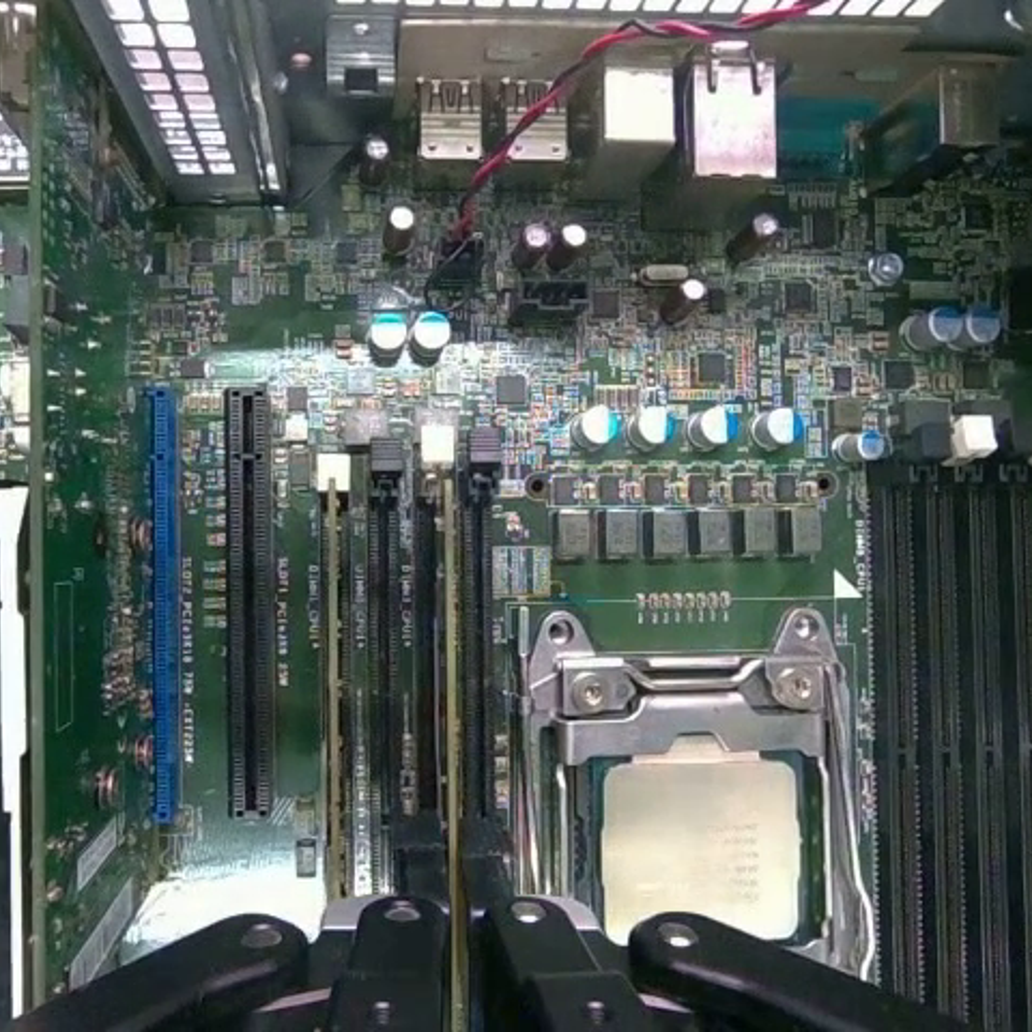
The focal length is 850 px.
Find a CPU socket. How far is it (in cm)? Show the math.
Pixel: (699, 818)
Opposite edges: (514, 795), (854, 792)
Size in pixels = sqrt((854 - 514)^2 + (795 - 792)^2) = 340 px
Real size: about 7.5 cm
Distance = focal length * real size / size in pixels = 850 * 7.5 / 340 = 18.8 cm
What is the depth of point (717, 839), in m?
0.182
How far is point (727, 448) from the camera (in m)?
0.191
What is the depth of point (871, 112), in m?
0.184
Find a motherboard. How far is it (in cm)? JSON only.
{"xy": [250, 323], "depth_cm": 18.7}
